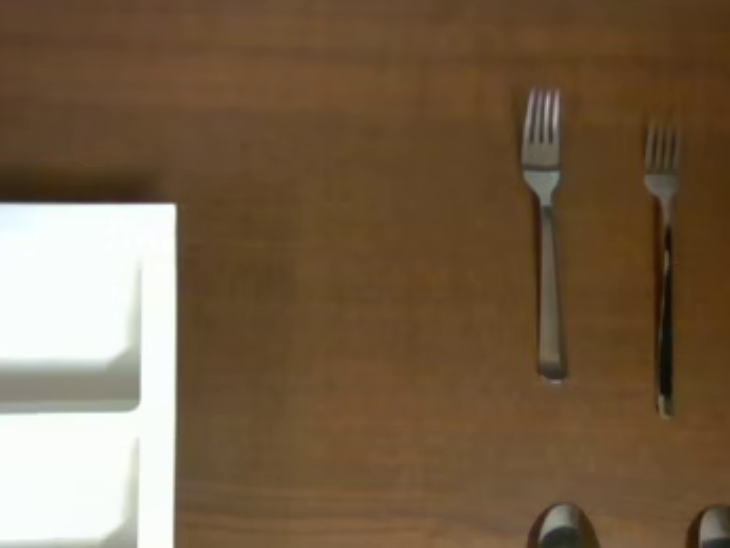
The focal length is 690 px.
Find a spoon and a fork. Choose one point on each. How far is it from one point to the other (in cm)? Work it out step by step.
Spoon: pixel (566, 540), depth ≈ 42.3 cm
Fork: pixel (543, 98), depth ≈ 46.3 cm
Gap across the image ≈ 29.1 cm
Depth gap = 46.3 - 42.3 = 4.0 cm
Total distance = sqrt(gap across the image^2 + depth gap^2) = sqrt(29.1^2 + 4.0^2) = 29.4 cm
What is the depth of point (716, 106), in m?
0.478
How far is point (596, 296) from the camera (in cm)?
45.0
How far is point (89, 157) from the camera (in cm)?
42.7
